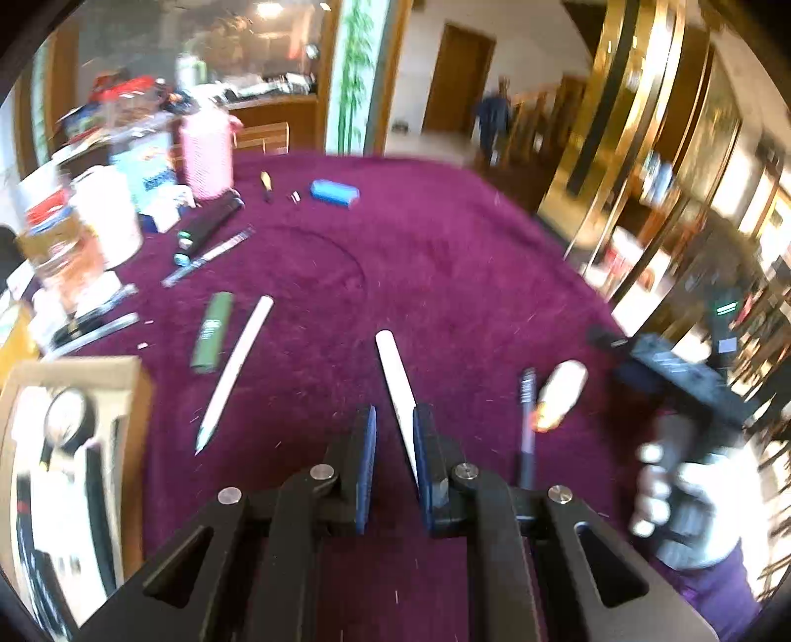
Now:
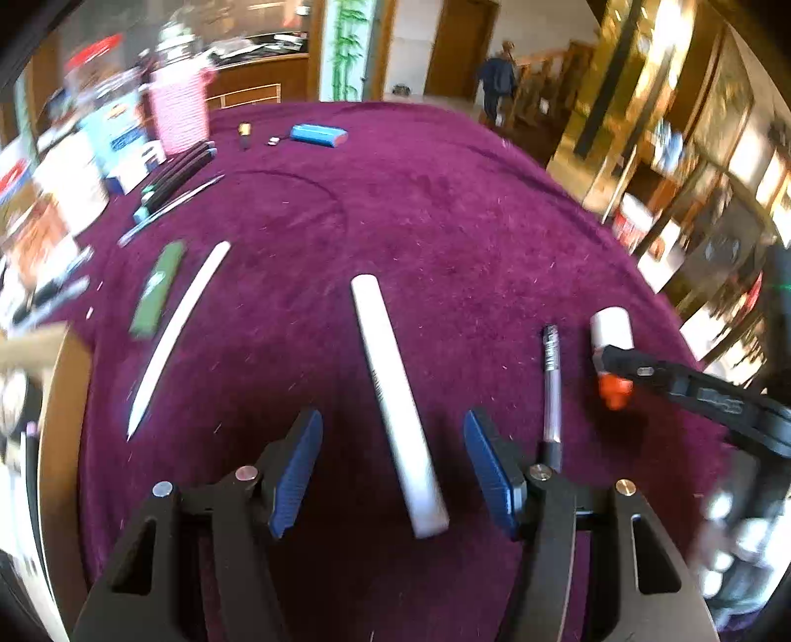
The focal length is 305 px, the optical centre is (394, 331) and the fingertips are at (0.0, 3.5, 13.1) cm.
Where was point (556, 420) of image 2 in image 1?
[529, 442]
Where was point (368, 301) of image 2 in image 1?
[388, 353]
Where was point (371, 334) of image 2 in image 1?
[391, 378]
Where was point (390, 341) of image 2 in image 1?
[405, 384]
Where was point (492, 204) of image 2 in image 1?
[484, 265]
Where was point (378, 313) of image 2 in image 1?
[396, 362]
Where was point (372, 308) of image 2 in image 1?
[392, 359]
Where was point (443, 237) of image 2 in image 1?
[444, 299]
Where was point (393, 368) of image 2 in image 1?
[409, 403]
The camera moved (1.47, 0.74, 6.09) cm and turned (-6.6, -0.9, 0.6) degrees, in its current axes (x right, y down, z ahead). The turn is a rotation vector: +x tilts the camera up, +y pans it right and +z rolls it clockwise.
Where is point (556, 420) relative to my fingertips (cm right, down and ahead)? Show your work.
Same point in image 1: (529, 442)
Lens distortion: large, but it has little effect on this depth
Corrected for the turn = (529, 442) rotated by (6.6, 0.9, -0.6) degrees = (531, 403)
Parallax in x = 531 − 556 = -25 px
Pixels from centre = 531 − 394 = 137 px
Depth = (focal length × move right − pixels from centre × move ahead) ÷ parallax = (305 × 1.47 − 137 × 6.09) ÷ (-25) = (448.35 − 834.33) ÷ (-25) = -385.98 ÷ (-25) = 15.4 cm
Right of the camera ≈ 9.4 cm
Down from the camera ≈ 5.1 cm
Offset = (right, down, depth) − fingertips = (9.4, 5.1, 15.4) − (0.0, 3.5, 13.1) = (9.4, 1.6, 2.3) cm
Is that point where the fingertips would close? no
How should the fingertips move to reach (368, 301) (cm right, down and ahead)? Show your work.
Same point in image 1: (388, 353)
Lens distortion: small
Corrected for the turn = (388, 353) rotated by (6.6, 0.9, -0.6) degrees = (393, 318)
Parallax in x = 393 − 368 = 25 px
Pixels from centre = 393 − 394 = -1 px
Depth = (focal length × move right − pixels from centre × move ahead) ÷ parallax = (305 × 1.47 − (-1) × 6.09) ÷ 25 = (448.35 − (-6.09)) ÷ 25 = 454.44 ÷ 25 = 18.2 cm
Right of the camera = (x − centre x) × depth ÷ focal length = (368 − 394) × 18.2 ÷ 305 = -1.6 cm
Down from the camera = (y − centre y) × depth ÷ focal length = (301 − 331) × 18.2 ÷ 305 = -1.8 cm
Offset = (right, down, depth) − fingertips = (-1.6, -1.8, 18.2) − (0.0, 3.5, 13.1) = (-1.6, -5.3, 5.1) cm
Is that point where the fingertips would close? no
